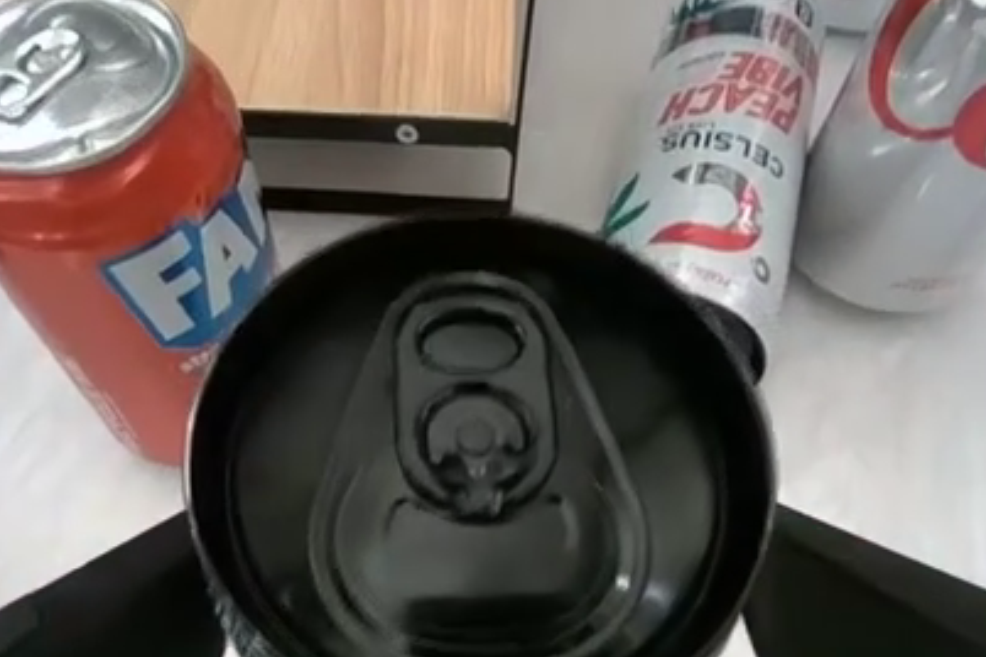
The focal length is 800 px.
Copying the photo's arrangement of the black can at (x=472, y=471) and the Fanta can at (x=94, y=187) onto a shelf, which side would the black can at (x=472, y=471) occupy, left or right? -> right
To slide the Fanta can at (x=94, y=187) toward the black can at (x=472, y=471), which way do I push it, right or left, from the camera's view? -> right
